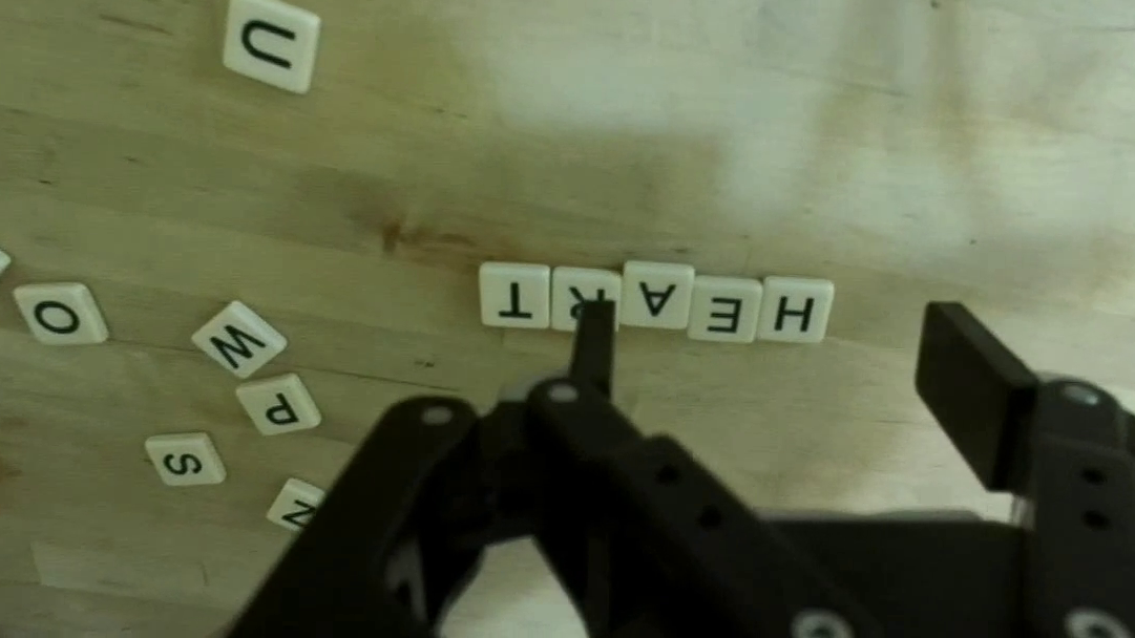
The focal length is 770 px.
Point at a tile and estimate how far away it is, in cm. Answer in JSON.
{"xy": [270, 43], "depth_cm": 17.2}
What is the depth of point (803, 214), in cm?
19.7
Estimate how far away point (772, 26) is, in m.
0.173
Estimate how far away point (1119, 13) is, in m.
0.170
